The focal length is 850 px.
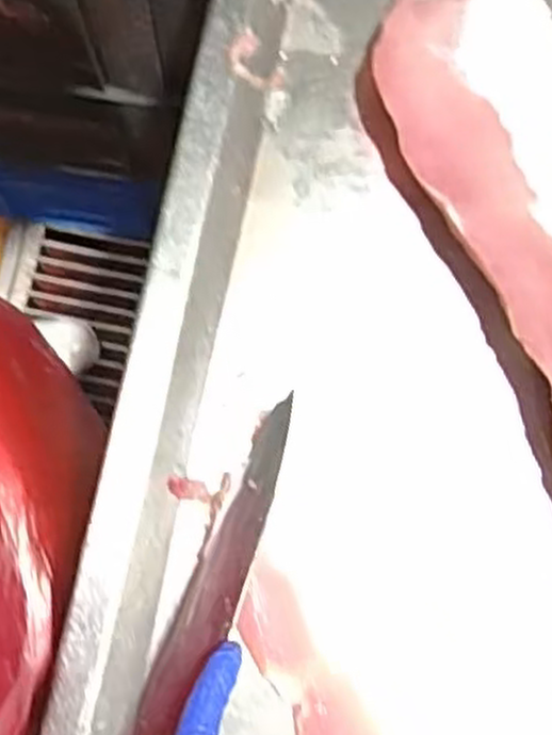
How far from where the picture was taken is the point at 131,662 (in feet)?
1.625

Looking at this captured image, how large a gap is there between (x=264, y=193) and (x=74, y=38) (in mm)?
395

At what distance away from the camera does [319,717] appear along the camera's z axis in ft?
1.636

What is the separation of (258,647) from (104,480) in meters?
0.133

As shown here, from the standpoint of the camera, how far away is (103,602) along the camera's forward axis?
0.487 meters

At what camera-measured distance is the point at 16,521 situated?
41.8 centimetres

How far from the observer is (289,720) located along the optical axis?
500mm

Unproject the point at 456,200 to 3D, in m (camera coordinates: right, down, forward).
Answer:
(0.106, -0.099, 0.517)

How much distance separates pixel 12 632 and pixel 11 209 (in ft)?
3.443

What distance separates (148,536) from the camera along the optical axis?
514 mm

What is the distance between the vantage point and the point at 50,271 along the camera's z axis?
54.79 inches

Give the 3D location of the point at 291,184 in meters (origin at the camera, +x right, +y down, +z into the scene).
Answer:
(0.008, -0.119, 0.556)

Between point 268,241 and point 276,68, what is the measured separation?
0.116m

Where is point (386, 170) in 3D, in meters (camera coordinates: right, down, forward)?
(0.071, -0.131, 0.573)

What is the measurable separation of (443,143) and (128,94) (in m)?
0.486

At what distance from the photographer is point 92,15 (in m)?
0.785

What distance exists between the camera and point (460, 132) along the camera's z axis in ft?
1.709
